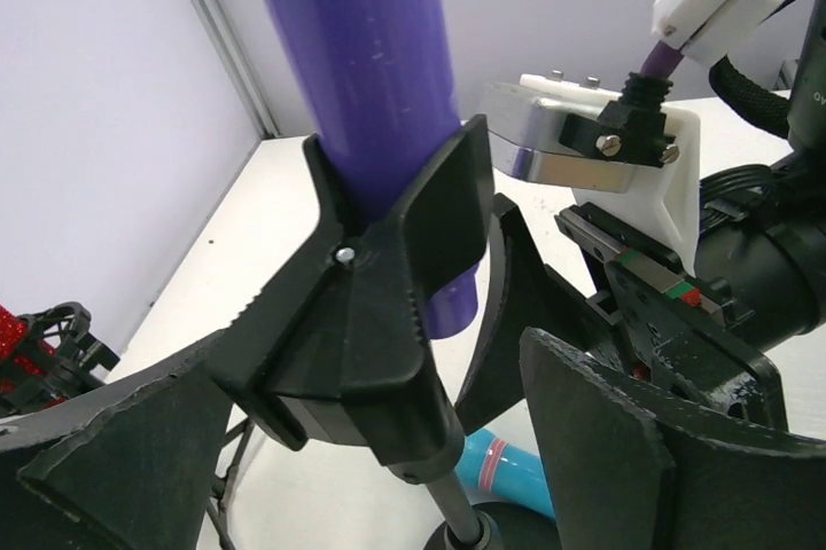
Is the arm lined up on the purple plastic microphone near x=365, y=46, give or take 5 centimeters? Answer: nope
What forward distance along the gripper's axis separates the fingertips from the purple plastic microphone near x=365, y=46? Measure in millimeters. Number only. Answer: 6
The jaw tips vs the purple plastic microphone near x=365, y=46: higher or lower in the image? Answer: lower
